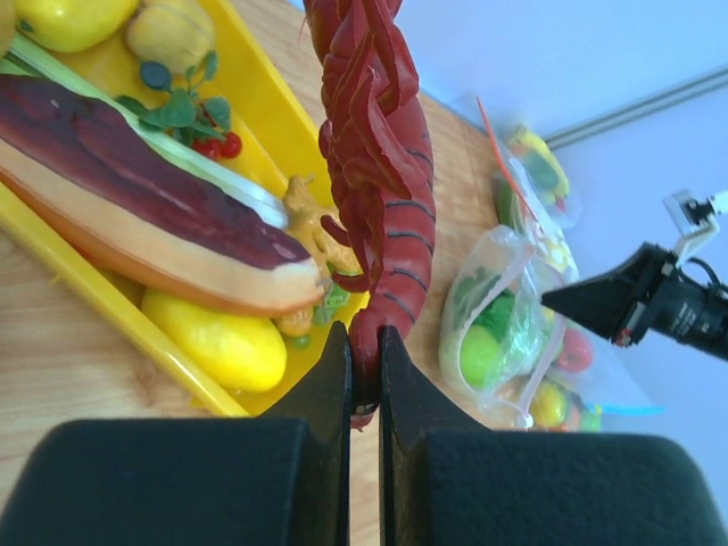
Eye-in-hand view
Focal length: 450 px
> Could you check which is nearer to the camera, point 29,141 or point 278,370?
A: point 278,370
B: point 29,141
B: point 29,141
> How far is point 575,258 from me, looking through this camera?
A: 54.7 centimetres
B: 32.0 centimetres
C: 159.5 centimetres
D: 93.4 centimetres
D: 93.4 centimetres
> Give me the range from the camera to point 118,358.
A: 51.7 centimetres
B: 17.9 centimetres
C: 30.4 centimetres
C: 30.4 centimetres
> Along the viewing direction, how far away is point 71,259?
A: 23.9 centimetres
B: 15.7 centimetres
A: 23.9 centimetres
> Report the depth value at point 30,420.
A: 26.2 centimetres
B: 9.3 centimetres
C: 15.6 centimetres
A: 26.2 centimetres
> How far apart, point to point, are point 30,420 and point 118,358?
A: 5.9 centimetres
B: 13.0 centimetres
A: 5.9 centimetres
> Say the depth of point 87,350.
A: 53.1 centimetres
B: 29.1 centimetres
B: 29.1 centimetres
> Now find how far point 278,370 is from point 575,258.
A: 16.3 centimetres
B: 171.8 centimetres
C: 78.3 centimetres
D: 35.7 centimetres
C: 78.3 centimetres
